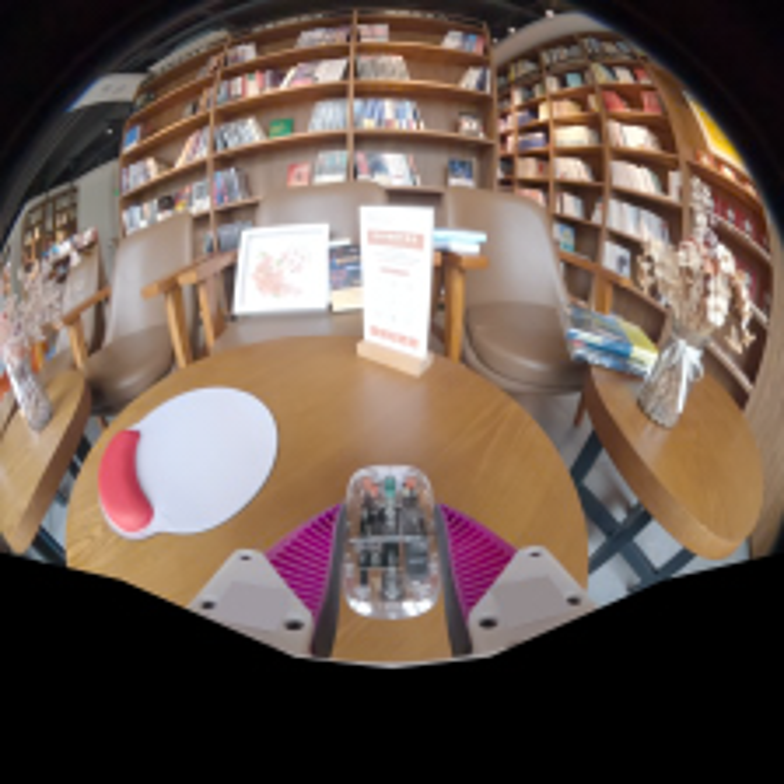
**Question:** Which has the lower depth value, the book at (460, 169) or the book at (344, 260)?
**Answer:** the book at (344, 260)

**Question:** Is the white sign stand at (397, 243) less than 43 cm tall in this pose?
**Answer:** yes

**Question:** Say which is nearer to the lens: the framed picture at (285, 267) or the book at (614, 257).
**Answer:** the framed picture

